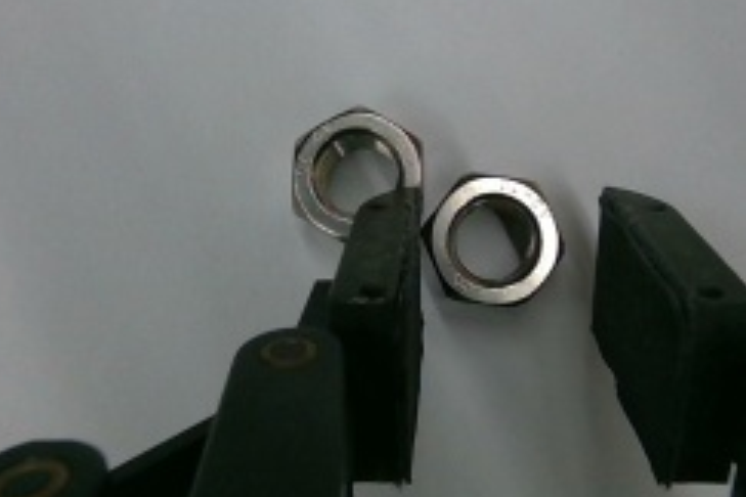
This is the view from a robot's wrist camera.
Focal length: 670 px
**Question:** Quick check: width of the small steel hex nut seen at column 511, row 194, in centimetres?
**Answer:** About 1.7 centimetres.

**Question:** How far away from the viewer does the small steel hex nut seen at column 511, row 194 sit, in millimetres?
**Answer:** 93 millimetres, roughly.

